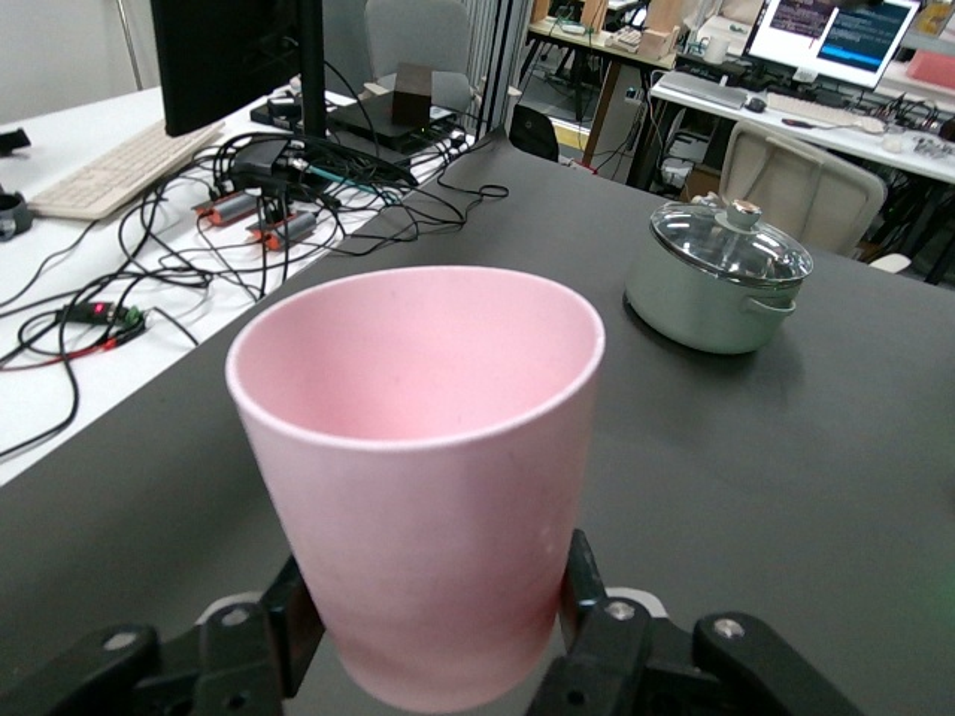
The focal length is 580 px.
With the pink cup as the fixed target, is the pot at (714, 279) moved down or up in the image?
down
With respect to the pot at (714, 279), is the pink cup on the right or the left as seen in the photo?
left
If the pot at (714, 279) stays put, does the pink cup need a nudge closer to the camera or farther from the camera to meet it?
farther
